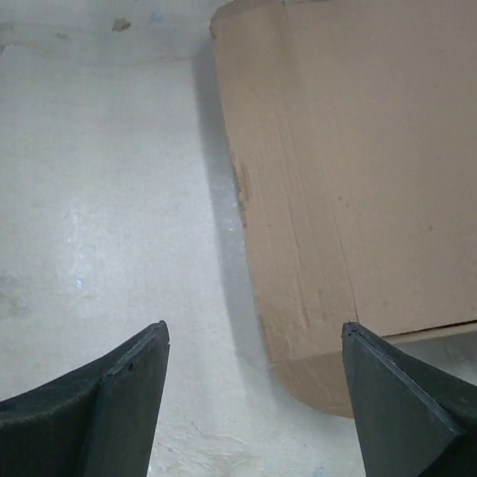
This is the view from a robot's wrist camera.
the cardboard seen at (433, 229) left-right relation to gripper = Right.
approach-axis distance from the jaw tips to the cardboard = 11.0 centimetres.
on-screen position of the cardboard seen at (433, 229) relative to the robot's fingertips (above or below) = Above.
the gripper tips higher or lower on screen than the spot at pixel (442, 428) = Higher.
